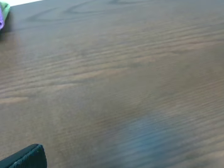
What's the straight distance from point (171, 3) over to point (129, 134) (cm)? 35.8 cm
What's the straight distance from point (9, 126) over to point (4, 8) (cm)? 34.9 cm
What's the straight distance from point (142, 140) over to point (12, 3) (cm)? 51.7 cm
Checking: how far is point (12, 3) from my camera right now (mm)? 563 mm
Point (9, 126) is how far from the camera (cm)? 28.5 cm
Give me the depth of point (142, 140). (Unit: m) 0.241 m
